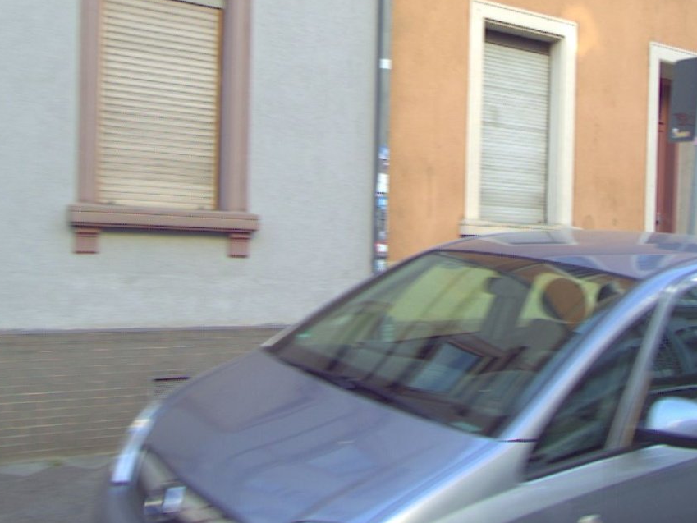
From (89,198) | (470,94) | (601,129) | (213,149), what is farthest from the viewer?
(601,129)

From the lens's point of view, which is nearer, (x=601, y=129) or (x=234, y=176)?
(x=234, y=176)

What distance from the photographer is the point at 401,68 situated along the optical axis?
6990 mm

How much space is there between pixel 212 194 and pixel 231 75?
880 mm

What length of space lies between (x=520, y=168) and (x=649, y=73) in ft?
6.55

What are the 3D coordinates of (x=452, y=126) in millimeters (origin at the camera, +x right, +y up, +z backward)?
(926, 1160, -7297)

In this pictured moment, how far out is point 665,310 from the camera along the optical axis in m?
2.82

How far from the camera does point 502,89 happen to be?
7.89 meters

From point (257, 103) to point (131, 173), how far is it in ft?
3.60

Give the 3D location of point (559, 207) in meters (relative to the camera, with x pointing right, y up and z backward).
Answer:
(2.06, 0.51, -8.06)

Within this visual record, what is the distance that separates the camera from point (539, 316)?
392cm

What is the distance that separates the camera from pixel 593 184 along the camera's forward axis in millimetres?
8369

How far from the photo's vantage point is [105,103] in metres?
5.71

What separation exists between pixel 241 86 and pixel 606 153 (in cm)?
419

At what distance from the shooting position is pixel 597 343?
96.3 inches

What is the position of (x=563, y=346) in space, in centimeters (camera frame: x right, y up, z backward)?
(67, -26, -255)

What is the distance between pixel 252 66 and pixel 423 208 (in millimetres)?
1944

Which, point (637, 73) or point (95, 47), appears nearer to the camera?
point (95, 47)

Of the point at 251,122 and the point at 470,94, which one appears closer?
the point at 251,122

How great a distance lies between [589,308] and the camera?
264 centimetres

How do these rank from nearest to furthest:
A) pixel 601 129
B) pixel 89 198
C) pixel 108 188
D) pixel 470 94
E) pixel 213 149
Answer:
1. pixel 89 198
2. pixel 108 188
3. pixel 213 149
4. pixel 470 94
5. pixel 601 129

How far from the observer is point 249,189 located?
618 cm

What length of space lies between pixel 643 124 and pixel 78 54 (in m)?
5.92
